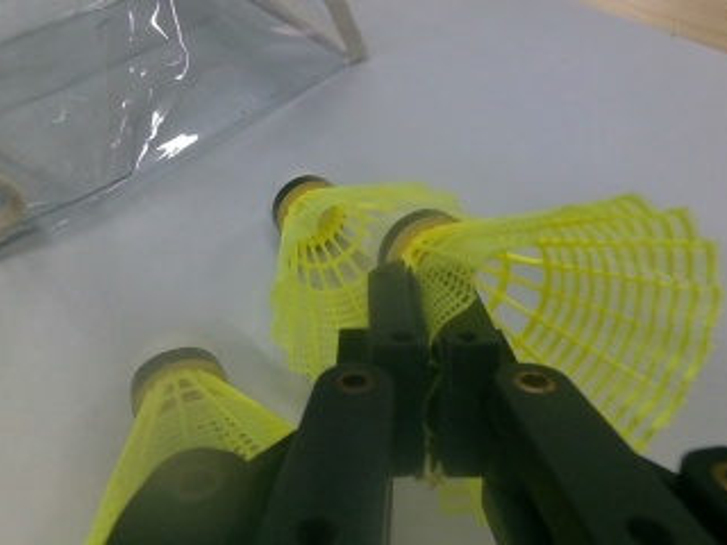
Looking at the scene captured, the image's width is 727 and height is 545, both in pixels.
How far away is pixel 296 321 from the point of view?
6.61 inches

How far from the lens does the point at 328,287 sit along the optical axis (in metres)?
0.171

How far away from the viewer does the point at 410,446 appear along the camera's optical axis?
8.0 centimetres

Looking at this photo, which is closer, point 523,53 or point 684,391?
point 684,391

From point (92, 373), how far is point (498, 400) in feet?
0.490

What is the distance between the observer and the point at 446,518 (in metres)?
0.112

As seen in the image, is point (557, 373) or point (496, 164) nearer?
point (557, 373)

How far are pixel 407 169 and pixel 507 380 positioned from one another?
0.491ft

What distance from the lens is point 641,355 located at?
122mm

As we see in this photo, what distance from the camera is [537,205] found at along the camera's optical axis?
0.617 feet

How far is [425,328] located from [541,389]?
2.4 centimetres

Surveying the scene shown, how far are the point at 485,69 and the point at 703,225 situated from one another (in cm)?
12.6

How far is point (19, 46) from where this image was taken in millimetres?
318

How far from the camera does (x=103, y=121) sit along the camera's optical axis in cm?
25.6

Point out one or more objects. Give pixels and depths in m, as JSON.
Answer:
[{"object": "held shuttlecock", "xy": [580, 296], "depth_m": 0.128}]

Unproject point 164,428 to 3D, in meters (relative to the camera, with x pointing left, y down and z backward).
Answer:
(0.038, 0.030, -0.095)

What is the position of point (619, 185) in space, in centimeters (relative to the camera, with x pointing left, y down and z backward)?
(-9.9, -3.4, -18.9)

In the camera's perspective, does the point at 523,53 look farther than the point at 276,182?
Yes
